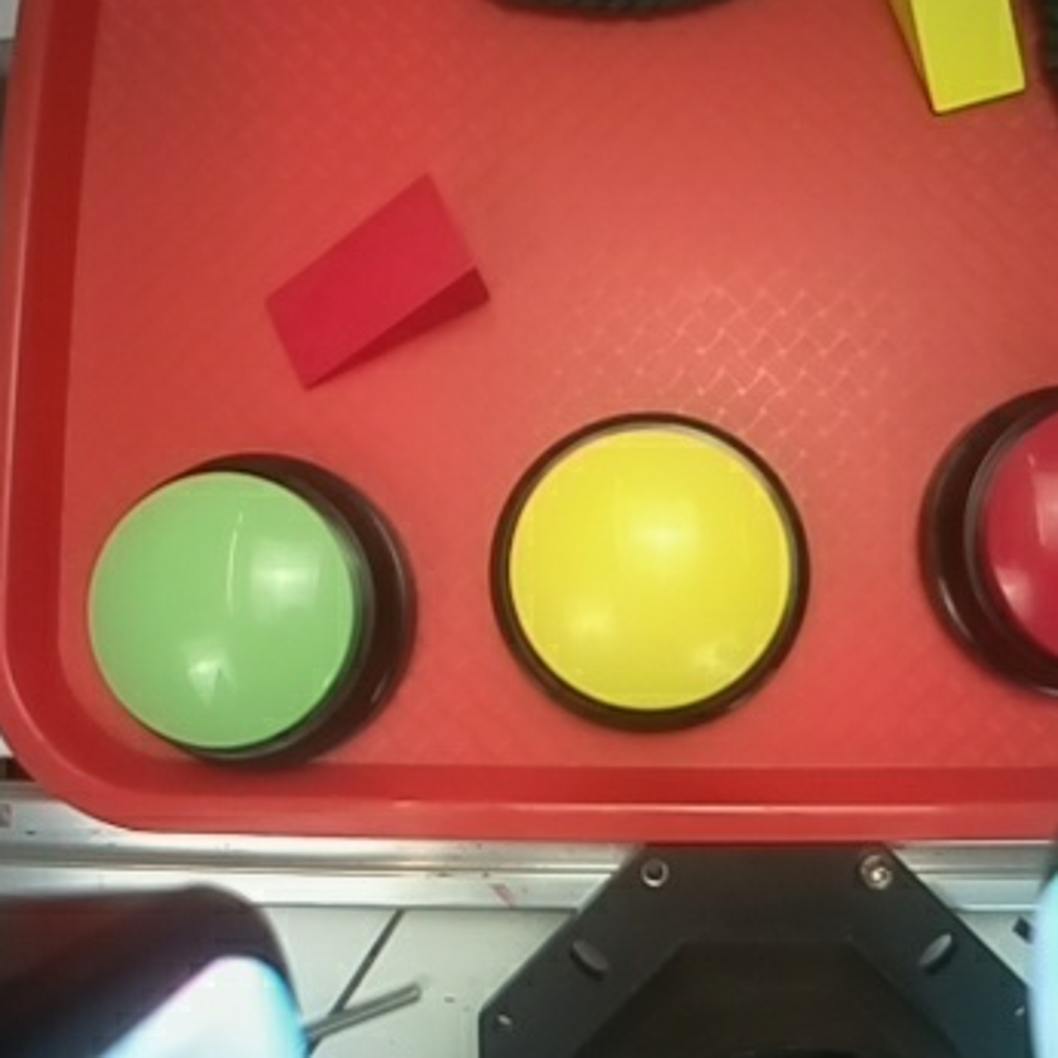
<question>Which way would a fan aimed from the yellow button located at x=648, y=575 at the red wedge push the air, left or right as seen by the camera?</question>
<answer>left</answer>
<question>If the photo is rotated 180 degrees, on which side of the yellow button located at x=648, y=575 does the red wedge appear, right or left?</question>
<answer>right</answer>
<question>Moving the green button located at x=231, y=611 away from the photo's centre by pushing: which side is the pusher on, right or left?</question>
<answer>right</answer>
